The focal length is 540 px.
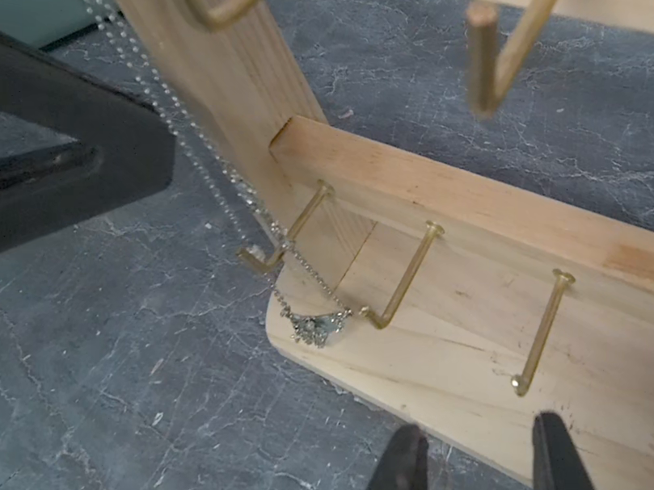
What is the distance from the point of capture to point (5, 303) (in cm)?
32.0

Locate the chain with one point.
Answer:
[181,127]

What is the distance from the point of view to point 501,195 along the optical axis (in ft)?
0.47

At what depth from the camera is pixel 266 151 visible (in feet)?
0.60

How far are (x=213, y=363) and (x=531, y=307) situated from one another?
0.452ft

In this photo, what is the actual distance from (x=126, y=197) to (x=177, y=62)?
0.113 ft

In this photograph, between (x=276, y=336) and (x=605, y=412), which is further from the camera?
(x=276, y=336)

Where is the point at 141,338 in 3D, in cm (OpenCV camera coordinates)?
(-7.7, 3.6, 28.1)

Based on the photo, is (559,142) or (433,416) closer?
(433,416)

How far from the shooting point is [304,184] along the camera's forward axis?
0.616 feet

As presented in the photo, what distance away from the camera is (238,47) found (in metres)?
0.16

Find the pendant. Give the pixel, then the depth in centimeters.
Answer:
(317, 325), 23.6 centimeters

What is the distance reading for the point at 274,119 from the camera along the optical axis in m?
0.18

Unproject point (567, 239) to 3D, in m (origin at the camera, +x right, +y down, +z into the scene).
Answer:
(0.062, -0.001, 0.131)

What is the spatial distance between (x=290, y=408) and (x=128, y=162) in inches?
5.05

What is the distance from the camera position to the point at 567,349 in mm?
198

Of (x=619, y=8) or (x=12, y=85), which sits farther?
(x=12, y=85)

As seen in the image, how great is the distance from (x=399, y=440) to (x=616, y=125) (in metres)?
0.22

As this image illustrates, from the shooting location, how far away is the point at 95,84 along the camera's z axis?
134 millimetres
